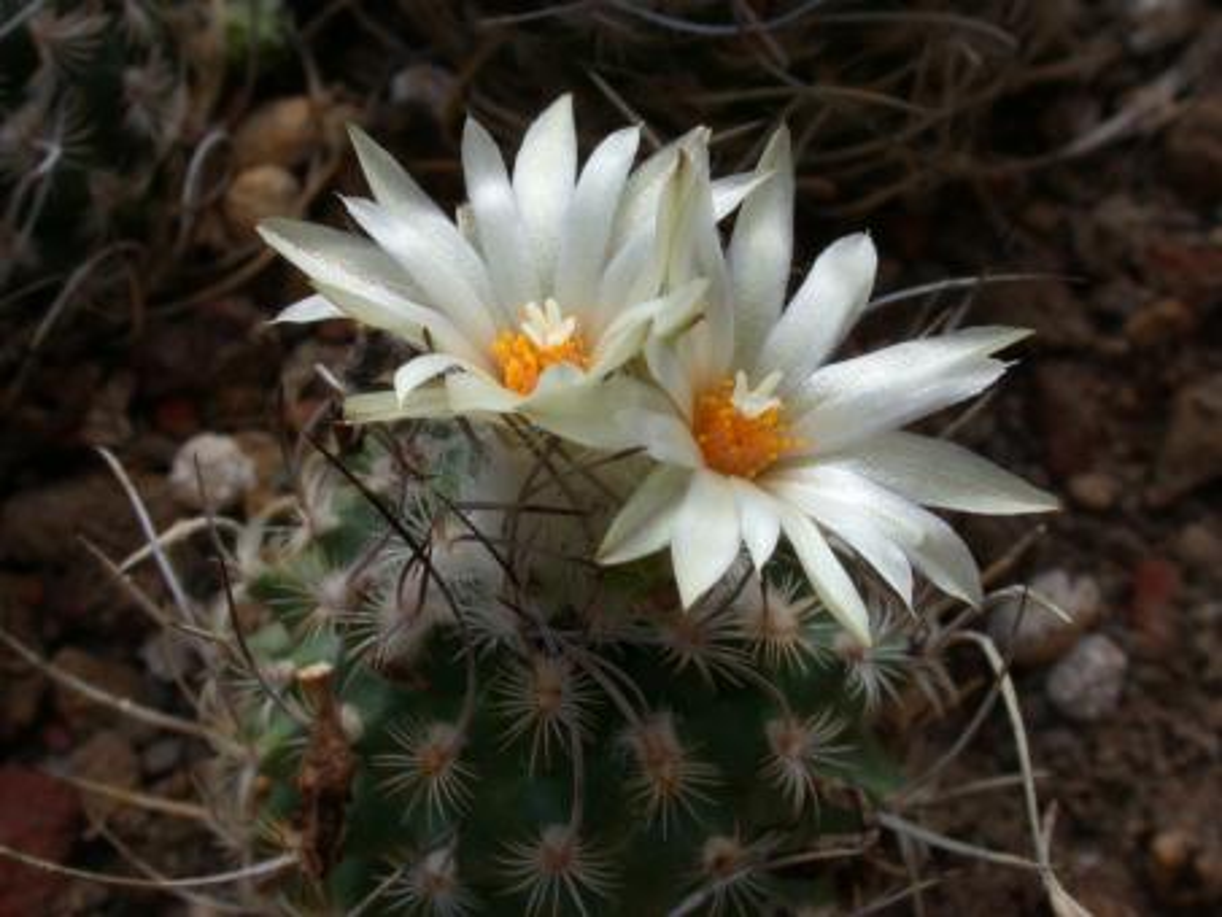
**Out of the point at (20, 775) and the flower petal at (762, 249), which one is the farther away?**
point at (20, 775)

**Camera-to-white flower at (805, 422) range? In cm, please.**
17.1

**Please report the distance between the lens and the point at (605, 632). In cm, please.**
17.4

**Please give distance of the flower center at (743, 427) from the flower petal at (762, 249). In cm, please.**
1.3

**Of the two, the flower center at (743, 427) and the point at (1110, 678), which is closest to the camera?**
flower center at (743, 427)

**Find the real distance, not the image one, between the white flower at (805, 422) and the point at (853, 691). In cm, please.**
2.3

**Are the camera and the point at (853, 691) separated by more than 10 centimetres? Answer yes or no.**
yes

